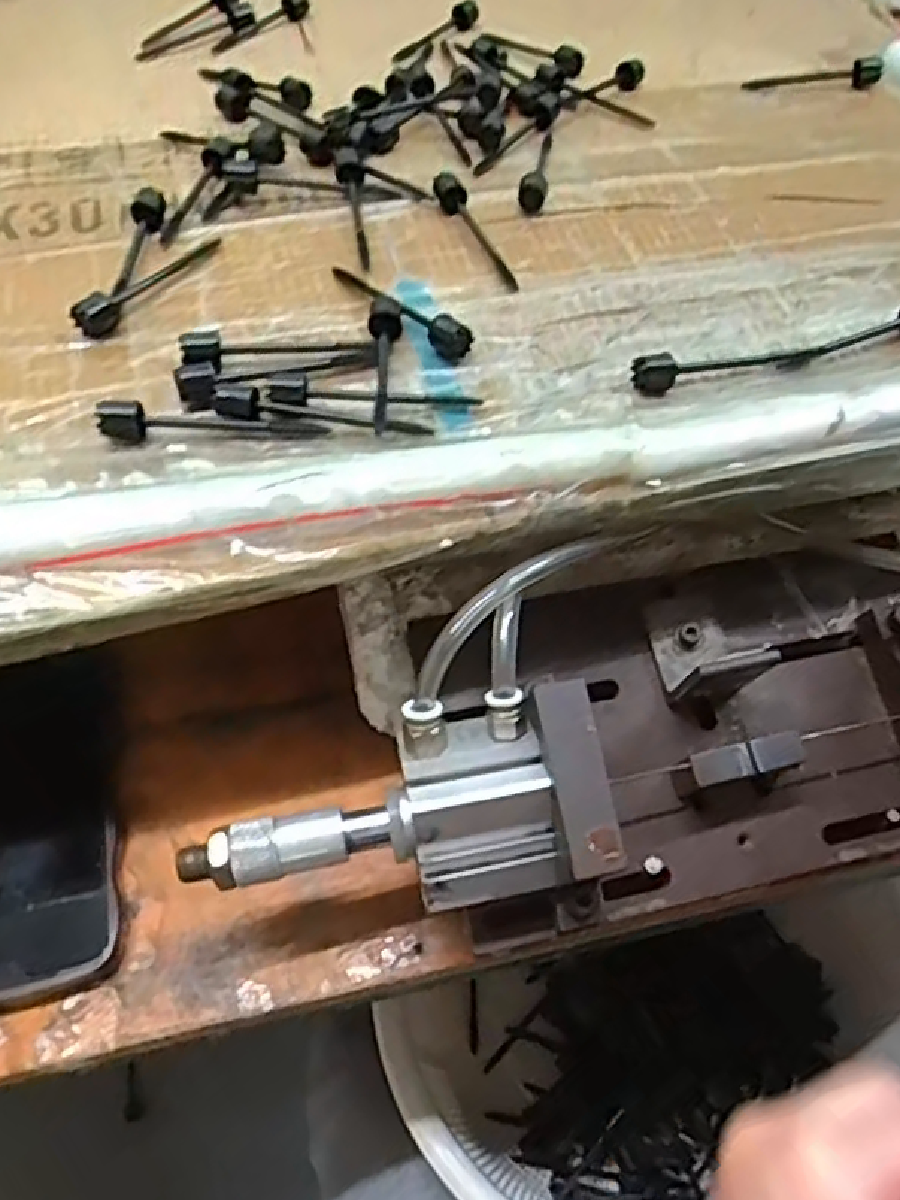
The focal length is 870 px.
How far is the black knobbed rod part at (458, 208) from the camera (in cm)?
42.7
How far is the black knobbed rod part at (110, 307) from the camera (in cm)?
39.5
